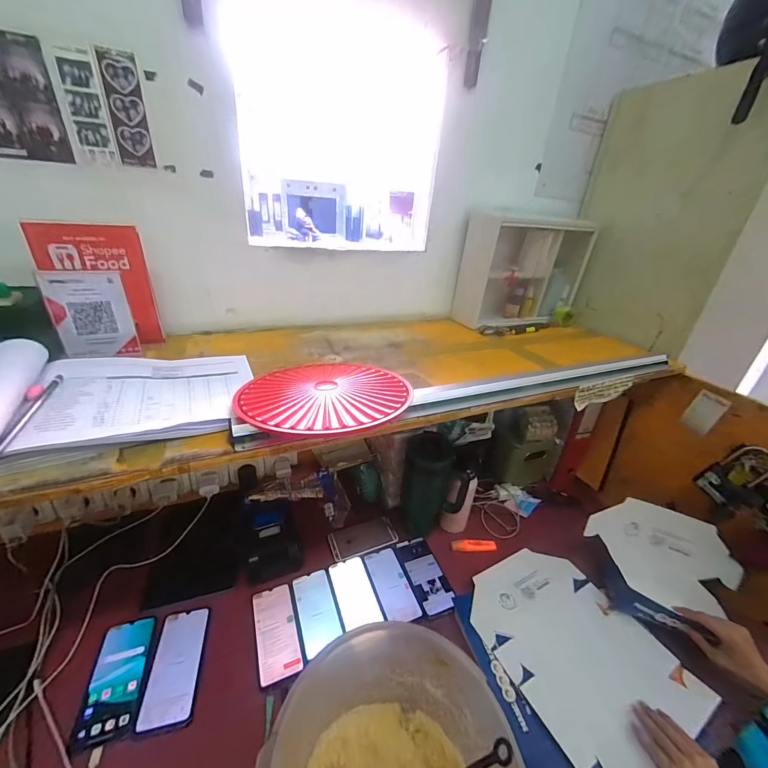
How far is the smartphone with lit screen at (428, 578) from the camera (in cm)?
73.8
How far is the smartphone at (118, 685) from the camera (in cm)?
54.2
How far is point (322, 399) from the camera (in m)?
0.49
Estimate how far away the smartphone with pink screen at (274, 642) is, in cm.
62.3
